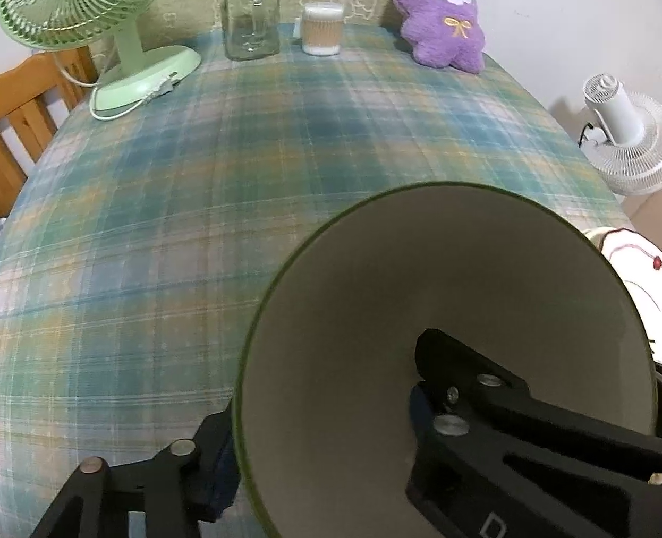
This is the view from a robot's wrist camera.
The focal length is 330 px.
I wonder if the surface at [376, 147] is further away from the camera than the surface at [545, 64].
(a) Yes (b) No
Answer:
b
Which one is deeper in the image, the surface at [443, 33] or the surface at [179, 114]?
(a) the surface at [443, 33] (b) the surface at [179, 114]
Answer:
a
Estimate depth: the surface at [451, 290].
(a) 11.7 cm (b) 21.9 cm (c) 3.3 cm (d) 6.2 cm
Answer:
a
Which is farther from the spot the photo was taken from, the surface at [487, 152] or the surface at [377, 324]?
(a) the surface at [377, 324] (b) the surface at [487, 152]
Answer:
b
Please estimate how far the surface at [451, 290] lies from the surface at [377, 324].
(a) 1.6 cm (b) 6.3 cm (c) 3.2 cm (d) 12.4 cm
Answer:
c
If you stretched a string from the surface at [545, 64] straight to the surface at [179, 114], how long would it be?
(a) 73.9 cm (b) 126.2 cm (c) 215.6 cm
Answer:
a
